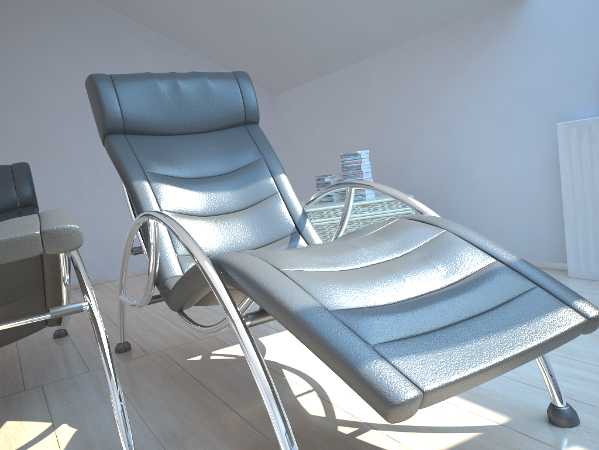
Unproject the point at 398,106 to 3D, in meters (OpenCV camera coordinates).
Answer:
(0.72, -0.85, 3.76)

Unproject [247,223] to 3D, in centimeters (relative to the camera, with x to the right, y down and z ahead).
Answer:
(-21, -1, 211)

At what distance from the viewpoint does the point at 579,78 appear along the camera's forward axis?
103 inches

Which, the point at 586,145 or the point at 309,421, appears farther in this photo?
the point at 586,145

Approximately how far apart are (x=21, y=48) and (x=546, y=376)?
4.32 metres

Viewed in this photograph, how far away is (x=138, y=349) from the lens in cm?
244

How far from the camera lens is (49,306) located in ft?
5.83

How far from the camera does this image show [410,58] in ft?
11.7

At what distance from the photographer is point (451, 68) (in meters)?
3.29

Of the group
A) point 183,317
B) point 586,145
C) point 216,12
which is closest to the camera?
point 183,317

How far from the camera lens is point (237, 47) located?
443 cm

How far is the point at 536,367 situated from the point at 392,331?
3.07 ft

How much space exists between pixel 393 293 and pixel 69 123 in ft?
12.7

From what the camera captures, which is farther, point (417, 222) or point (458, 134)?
point (458, 134)

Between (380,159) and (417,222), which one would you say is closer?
(417,222)

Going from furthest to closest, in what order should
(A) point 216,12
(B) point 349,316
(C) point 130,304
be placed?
(A) point 216,12 → (C) point 130,304 → (B) point 349,316

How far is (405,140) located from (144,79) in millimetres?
2083

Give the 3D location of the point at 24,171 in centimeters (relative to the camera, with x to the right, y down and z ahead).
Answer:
(-134, -26, 253)

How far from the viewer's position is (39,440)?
5.37 feet

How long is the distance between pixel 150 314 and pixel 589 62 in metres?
2.73

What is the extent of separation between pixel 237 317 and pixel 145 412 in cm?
83

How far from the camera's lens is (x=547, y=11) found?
270 centimetres

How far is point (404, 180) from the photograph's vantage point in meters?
3.83
